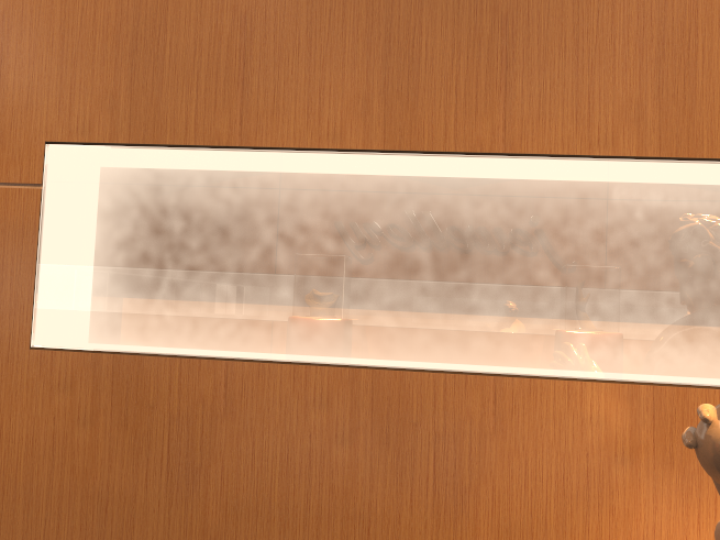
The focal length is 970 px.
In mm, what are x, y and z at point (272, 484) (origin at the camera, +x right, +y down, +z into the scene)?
(-164, 397, 1820)

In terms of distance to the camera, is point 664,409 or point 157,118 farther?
point 157,118

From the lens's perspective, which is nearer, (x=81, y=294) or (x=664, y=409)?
(x=664, y=409)

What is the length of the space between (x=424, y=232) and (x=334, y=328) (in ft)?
0.80

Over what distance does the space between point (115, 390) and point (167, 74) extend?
621 mm

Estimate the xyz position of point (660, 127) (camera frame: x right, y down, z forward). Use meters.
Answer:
(0.54, -0.26, 1.77)

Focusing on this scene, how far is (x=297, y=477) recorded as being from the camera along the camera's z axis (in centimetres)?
182

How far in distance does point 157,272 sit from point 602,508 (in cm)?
93

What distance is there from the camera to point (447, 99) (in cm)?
182

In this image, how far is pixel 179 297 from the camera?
186 cm

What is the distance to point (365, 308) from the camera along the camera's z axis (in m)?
1.82

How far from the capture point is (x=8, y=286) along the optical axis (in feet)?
6.23

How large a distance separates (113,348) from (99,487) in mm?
264

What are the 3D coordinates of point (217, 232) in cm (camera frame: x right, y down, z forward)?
(-27, -7, 186)

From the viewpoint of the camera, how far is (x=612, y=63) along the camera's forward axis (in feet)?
5.87

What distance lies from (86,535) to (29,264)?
20.9 inches

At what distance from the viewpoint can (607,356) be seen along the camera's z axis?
1.77m

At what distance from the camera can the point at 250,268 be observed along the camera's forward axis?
1.85 metres

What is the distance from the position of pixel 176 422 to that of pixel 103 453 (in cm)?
15

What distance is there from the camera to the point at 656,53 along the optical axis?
1781 millimetres
